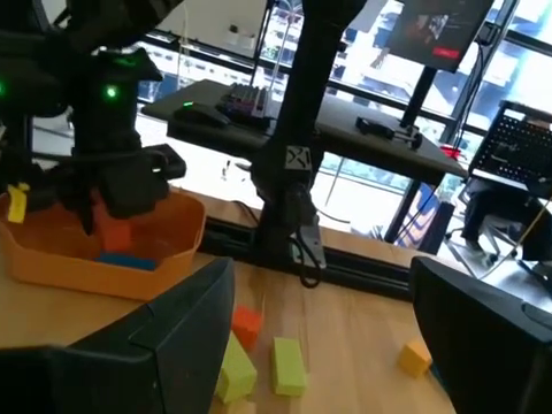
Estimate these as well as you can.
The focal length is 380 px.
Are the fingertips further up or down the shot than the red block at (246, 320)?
up
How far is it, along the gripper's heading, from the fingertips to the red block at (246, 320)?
23.7 centimetres
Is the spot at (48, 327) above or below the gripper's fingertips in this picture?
below
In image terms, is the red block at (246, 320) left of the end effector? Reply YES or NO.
YES
